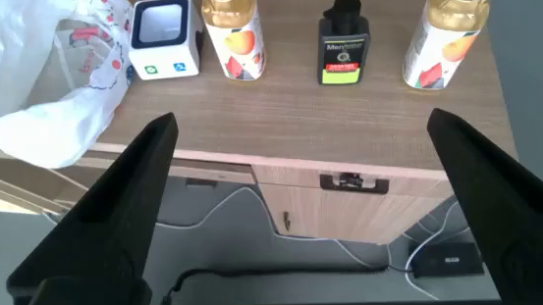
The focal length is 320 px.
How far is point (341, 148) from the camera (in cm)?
43.6
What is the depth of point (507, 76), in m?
1.215
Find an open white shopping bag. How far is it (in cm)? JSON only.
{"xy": [41, 80], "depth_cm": 52.9}
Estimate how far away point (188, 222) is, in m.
1.112
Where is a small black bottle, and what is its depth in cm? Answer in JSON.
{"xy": [343, 46], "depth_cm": 39.4}
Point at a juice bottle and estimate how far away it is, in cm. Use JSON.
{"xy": [232, 26], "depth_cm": 38.3}
